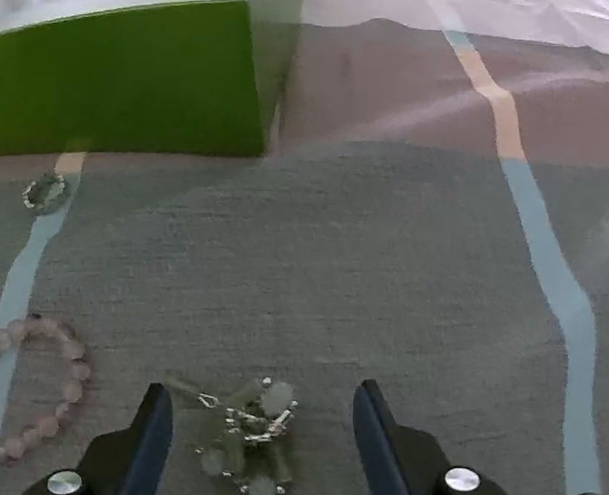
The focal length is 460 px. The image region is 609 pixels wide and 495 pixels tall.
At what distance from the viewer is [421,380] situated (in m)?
0.14

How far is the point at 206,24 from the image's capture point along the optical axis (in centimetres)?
14.2

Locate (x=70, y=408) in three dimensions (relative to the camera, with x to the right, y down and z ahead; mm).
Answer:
(-77, 53, 132)

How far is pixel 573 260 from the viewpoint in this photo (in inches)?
6.49

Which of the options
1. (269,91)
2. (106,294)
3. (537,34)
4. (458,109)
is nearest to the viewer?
(106,294)

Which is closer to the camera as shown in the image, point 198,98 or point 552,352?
point 552,352

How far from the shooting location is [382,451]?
0.275ft

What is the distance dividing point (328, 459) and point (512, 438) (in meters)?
0.06

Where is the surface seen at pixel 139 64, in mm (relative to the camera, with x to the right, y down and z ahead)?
(-61, -70, 157)

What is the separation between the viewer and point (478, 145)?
0.20 metres

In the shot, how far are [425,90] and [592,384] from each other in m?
0.16

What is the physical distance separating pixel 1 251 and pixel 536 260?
0.22 meters

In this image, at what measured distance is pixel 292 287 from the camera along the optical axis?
158 millimetres

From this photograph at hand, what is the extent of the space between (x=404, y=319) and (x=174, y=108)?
11.9 centimetres

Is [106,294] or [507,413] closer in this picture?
[507,413]

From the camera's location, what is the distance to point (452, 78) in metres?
0.23

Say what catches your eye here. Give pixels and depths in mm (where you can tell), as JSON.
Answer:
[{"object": "pink bead bracelet", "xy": [21, 387]}, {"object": "tablecloth", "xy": [495, 255], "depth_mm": 166}, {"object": "small ring", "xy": [45, 190]}]

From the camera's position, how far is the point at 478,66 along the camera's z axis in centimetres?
24.2
